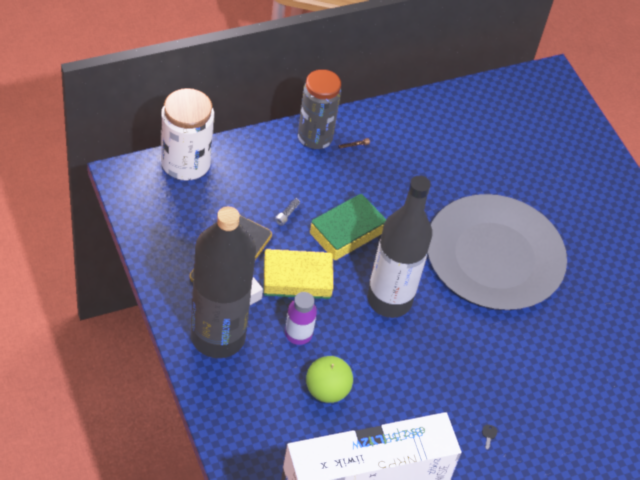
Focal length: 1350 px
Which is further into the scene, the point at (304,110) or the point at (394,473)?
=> the point at (304,110)
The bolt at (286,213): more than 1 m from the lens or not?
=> yes
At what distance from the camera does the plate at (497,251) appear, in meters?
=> 2.28 m
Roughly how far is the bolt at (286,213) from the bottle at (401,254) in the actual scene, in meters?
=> 0.29 m
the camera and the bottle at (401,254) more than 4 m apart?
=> no
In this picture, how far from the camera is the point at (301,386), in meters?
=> 2.09 m
